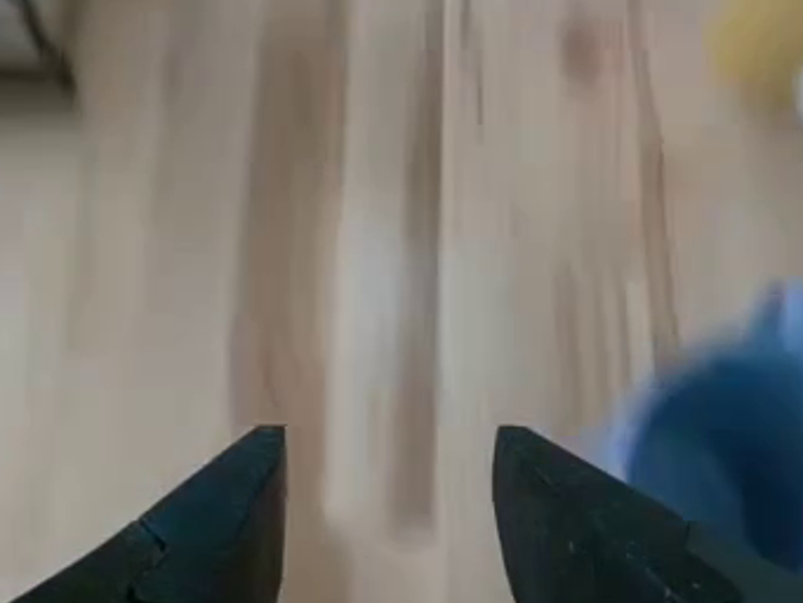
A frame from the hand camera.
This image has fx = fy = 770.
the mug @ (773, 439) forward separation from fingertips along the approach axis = 13 cm
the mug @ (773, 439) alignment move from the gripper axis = 14 cm to the right / 6 cm down
